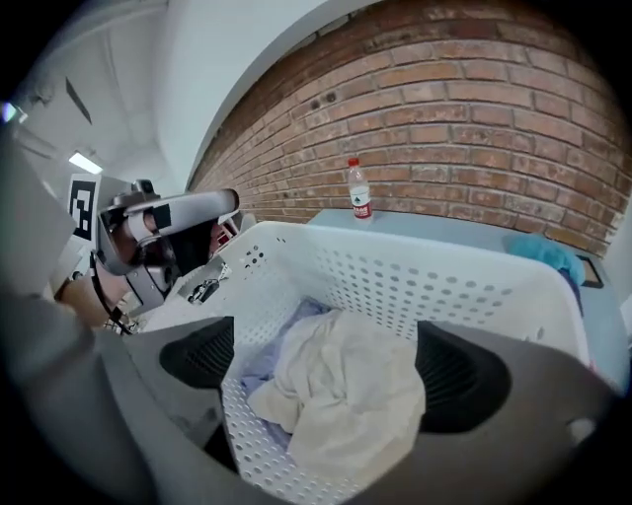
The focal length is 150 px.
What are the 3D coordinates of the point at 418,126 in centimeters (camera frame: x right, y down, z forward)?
(27.2, -33.8, 30.3)

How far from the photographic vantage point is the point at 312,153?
0.568 m

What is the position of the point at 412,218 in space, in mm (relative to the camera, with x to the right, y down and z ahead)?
(321, -103, 470)

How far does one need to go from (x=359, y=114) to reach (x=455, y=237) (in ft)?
1.546

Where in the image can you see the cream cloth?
(346, 396)

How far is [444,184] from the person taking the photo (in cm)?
35.8

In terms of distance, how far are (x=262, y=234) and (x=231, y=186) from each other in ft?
4.567

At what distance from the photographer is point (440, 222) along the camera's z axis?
16.13 inches

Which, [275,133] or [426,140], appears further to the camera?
[275,133]

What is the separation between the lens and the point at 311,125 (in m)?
0.482

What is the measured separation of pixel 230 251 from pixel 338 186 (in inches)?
20.88

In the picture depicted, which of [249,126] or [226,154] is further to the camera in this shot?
[226,154]

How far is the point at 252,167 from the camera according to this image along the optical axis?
2.841 ft

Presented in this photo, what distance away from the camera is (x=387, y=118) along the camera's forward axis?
0.336 m

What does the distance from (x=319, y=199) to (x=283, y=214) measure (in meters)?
0.377

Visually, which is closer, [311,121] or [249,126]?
[311,121]

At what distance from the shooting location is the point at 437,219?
424mm

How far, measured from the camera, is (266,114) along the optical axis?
0.540 m
